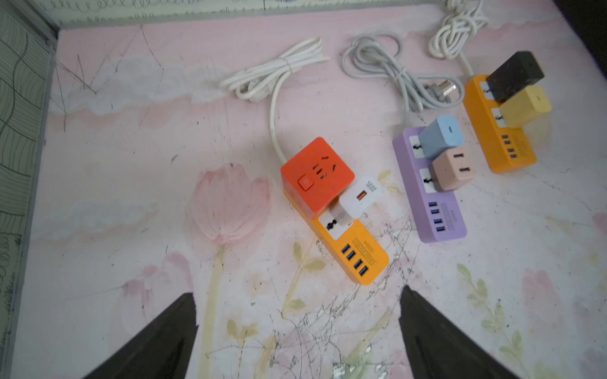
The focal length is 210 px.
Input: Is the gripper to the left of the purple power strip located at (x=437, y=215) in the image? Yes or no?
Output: yes
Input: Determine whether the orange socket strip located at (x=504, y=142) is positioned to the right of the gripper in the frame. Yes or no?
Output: yes
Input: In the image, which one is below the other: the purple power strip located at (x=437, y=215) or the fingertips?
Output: the fingertips
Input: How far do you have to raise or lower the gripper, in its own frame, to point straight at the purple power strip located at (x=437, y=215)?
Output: down: 2.9 in
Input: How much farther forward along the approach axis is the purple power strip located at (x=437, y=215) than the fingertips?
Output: 6.8 in
